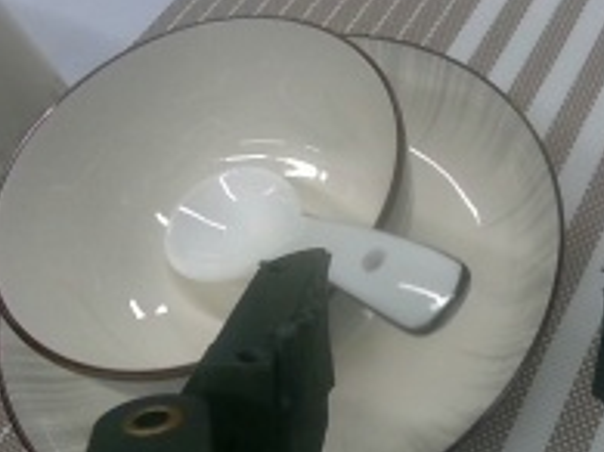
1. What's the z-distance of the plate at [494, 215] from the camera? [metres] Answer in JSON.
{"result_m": 0.220}
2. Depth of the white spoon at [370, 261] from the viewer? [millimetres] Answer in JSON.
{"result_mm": 139}
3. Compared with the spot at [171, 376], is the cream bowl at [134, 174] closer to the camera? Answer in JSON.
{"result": false}
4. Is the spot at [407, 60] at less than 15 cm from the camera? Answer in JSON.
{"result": false}
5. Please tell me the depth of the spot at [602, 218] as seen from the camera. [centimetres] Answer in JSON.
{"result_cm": 22.1}
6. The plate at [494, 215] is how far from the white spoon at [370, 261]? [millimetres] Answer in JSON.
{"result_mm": 96}
